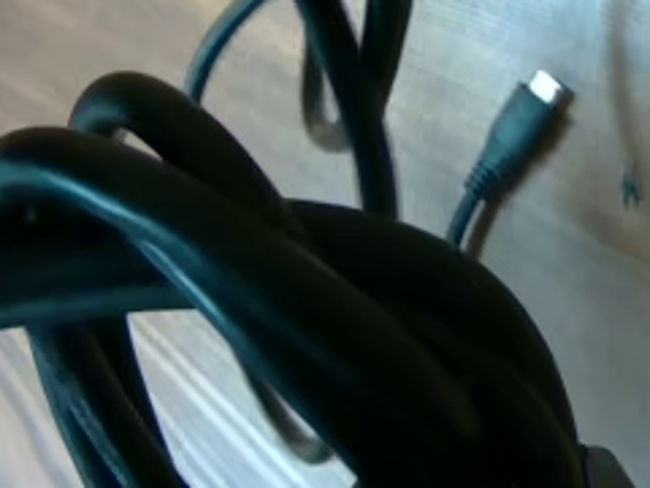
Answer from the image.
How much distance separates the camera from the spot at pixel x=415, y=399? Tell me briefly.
The range from the camera to the spot at pixel x=415, y=399 is 3.2 in.
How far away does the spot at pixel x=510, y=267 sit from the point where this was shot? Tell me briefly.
The camera sees the spot at pixel x=510, y=267 at a depth of 10.9 in.
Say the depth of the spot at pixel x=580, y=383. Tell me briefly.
The estimated depth of the spot at pixel x=580, y=383 from the camera is 10.2 in.
